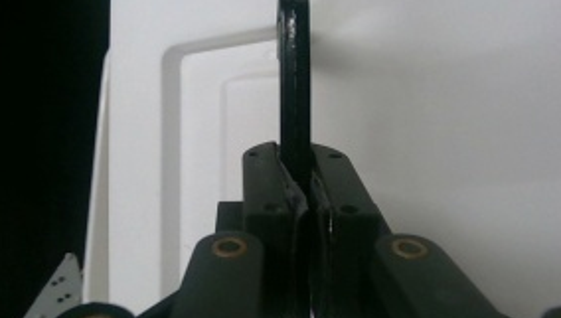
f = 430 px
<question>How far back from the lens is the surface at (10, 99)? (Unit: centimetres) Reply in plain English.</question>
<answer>The estimated depth of the surface at (10, 99) from the camera is 105.8cm.</answer>
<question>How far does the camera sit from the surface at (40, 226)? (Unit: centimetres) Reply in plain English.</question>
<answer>In this image, the depth of the surface at (40, 226) is roughly 111.3cm.</answer>
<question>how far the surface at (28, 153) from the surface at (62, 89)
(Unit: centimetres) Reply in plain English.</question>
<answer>Going straight from the surface at (28, 153) to the surface at (62, 89) covers 19.5cm.</answer>
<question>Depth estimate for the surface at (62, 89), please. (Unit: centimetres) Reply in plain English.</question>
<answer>The distance between the lens and the surface at (62, 89) is 114.6cm.</answer>
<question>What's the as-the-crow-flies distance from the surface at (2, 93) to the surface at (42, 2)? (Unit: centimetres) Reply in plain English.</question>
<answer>The straight-line distance between the surface at (2, 93) and the surface at (42, 2) is 25.8cm.</answer>
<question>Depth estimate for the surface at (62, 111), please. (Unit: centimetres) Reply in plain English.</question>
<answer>The depth of the surface at (62, 111) is 115.3cm.</answer>
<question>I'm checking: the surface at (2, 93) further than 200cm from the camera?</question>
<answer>No.</answer>
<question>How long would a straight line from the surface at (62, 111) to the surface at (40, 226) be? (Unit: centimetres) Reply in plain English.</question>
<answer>The straight-line distance between the surface at (62, 111) and the surface at (40, 226) is 31.8cm.</answer>
